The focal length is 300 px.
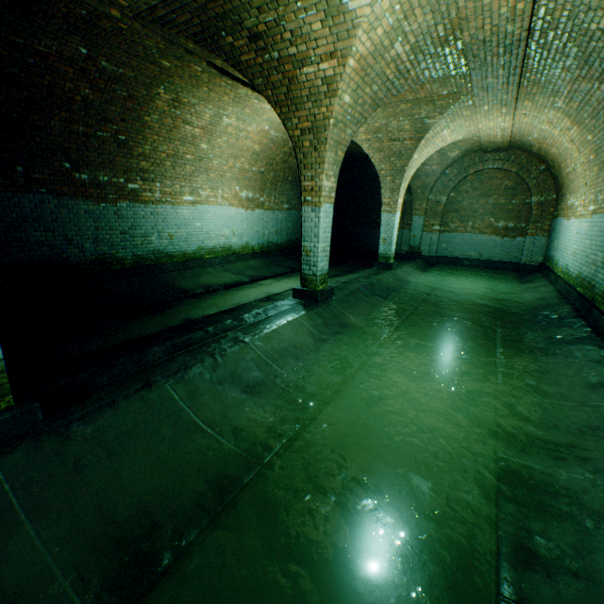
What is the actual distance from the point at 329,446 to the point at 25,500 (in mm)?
2249

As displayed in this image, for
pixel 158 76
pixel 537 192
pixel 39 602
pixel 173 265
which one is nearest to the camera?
pixel 39 602

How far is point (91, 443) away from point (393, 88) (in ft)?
21.6

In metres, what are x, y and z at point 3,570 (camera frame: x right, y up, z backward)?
(-1.63, -1.47, -1.65)

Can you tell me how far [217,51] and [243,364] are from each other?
15.9ft

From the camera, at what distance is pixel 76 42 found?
495 centimetres

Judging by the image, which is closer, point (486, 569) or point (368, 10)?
point (486, 569)

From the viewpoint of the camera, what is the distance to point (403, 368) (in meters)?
4.46

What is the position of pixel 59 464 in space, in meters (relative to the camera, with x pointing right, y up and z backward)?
(-1.72, -1.16, -2.15)

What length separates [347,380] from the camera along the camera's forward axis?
3.96 m

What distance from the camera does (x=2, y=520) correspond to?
1817 mm

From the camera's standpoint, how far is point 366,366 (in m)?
4.48

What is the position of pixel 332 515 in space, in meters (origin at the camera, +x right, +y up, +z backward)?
(0.23, -1.57, -2.22)

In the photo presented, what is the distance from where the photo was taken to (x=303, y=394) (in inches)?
137

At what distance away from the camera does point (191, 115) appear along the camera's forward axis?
7477mm

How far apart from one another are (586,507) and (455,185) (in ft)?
43.6

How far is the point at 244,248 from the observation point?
37.0 ft

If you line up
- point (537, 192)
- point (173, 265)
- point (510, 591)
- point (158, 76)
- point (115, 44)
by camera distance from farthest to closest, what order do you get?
point (537, 192), point (173, 265), point (158, 76), point (115, 44), point (510, 591)

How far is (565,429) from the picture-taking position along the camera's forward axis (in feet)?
9.73

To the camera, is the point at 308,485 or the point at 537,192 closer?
the point at 308,485

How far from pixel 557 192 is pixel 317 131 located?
10.4 meters

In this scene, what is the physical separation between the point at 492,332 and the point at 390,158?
5850 millimetres

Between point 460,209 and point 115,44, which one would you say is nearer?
point 115,44
